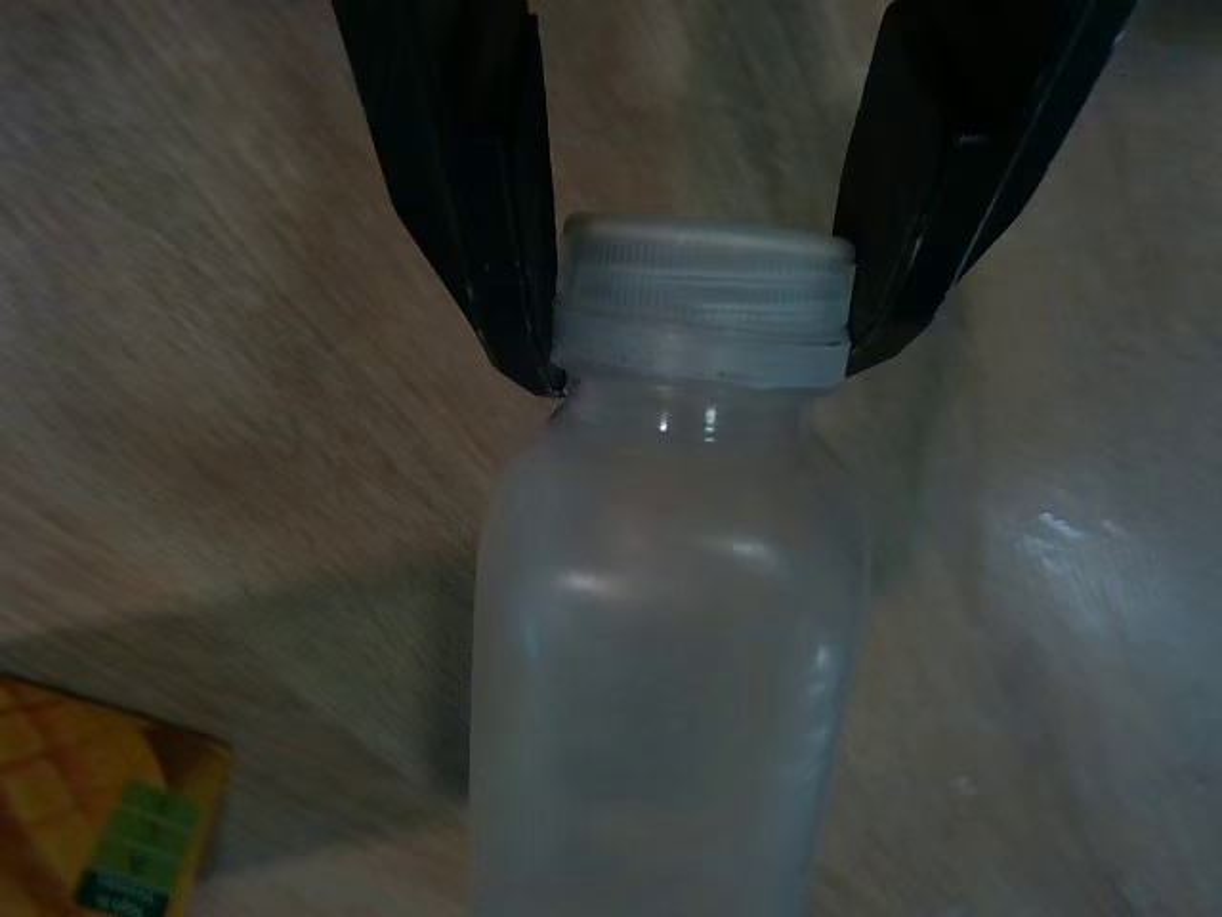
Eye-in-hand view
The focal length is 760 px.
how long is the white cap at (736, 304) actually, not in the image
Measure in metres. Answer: 0.03 metres
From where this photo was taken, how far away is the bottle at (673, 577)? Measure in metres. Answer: 0.09 metres
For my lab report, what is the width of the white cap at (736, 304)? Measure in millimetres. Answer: 17 millimetres
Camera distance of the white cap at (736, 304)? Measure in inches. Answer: 3 inches
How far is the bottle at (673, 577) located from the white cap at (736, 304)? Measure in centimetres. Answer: 3 centimetres
